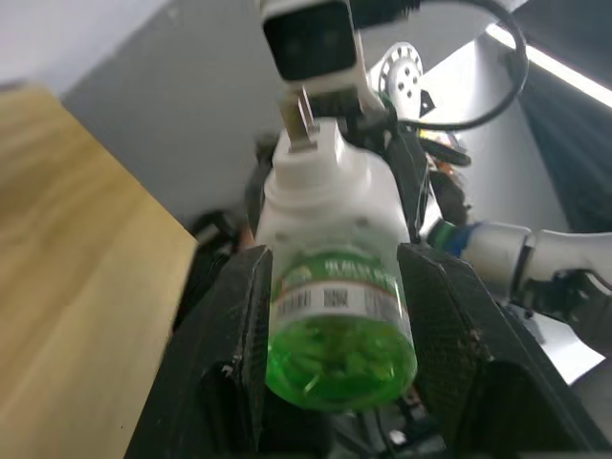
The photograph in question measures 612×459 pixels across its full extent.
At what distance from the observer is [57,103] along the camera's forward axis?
428mm

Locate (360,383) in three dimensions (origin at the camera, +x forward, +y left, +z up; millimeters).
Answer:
(98, -14, -41)

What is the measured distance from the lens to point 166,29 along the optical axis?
0.564m

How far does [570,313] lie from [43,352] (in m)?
0.386

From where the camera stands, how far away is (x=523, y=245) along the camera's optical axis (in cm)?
29.2

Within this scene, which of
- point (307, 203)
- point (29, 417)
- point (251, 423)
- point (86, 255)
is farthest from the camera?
point (86, 255)

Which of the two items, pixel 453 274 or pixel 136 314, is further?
pixel 136 314

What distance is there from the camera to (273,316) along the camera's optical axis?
0.319 feet

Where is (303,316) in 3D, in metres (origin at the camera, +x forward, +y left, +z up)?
(0.095, 0.001, -0.022)

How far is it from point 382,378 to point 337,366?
0.012 meters

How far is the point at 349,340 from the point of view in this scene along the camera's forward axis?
9.2 centimetres

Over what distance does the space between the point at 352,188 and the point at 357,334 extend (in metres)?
0.046

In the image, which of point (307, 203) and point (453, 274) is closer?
point (453, 274)

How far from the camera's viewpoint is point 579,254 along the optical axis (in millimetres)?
274

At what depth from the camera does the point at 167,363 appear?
0.061 m

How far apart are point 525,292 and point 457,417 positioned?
0.269m

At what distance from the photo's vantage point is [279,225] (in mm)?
120

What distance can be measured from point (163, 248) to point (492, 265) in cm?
36.4

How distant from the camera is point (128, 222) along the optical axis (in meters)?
0.432

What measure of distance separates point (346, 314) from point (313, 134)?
0.069 metres

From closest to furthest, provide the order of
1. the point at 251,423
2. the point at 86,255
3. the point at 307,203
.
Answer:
the point at 251,423 < the point at 307,203 < the point at 86,255

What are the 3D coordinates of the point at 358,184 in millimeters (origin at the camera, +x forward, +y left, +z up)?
(119, -16, 14)

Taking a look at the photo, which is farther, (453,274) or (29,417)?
(29,417)
